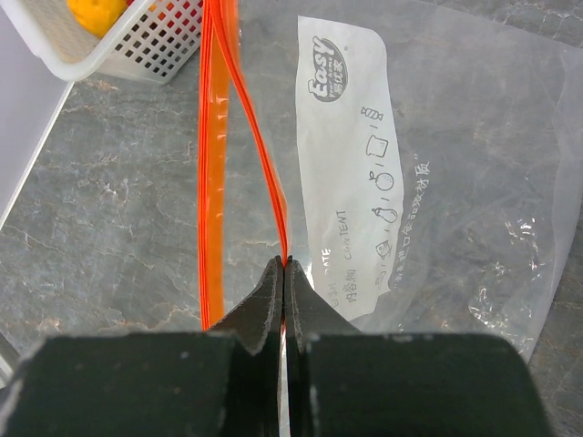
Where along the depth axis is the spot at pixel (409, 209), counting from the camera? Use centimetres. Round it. 28 centimetres.
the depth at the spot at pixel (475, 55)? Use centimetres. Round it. 28 centimetres.
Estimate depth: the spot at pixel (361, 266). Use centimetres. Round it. 29 centimetres.
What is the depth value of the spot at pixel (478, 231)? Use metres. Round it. 0.26 metres.
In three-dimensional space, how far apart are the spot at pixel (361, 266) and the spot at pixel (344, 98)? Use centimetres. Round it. 15 centimetres.
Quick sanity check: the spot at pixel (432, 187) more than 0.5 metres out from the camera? No.
